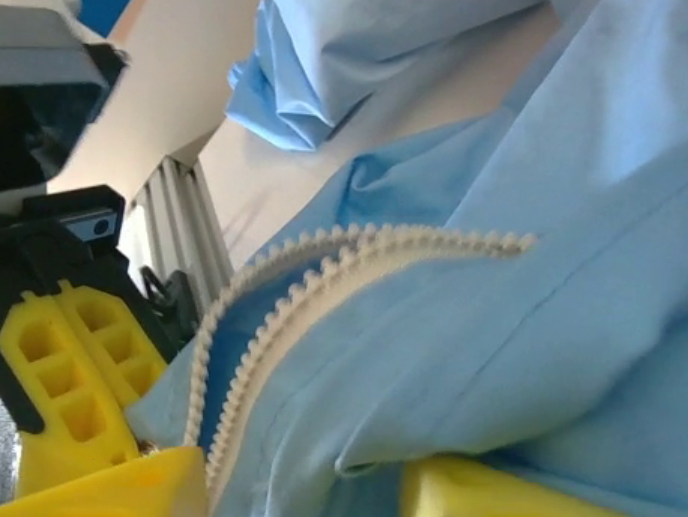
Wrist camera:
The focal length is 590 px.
Operator: Along the viewing direction, how far away is point (448, 66), in inches? Round it.
Robot: 15
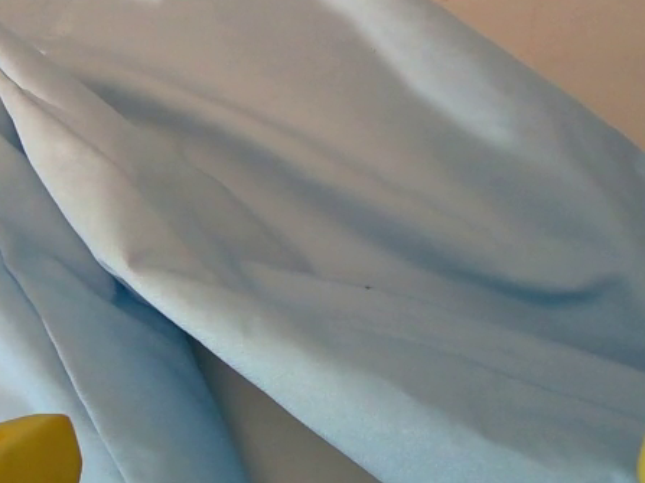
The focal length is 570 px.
Operator: Along the viewing direction, how far away is point (28, 431), in inches? Round it.
Robot: 3
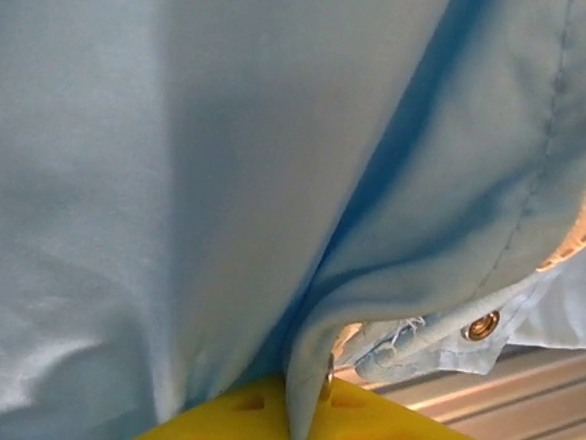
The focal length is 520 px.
Operator: Along the viewing direction, how far away is point (443, 431), in inches? Round it.
Robot: 3
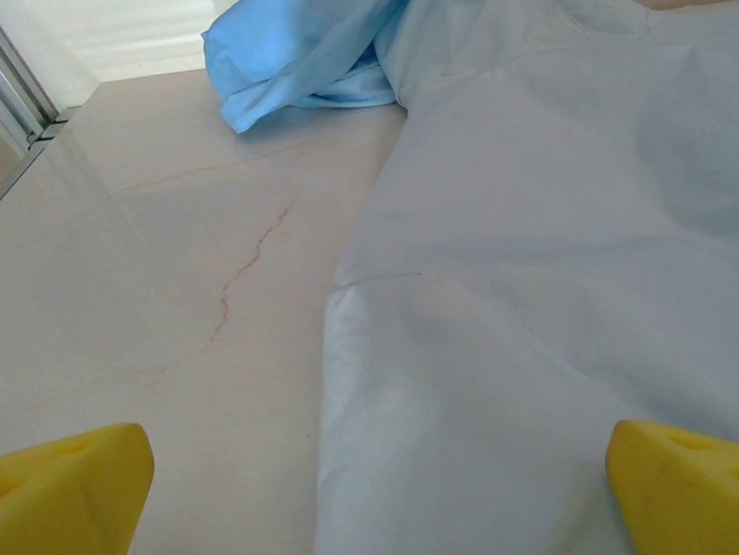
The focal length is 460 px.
Operator: Along the viewing direction, how far away is point (303, 61), in inches? Round it.
Robot: 13
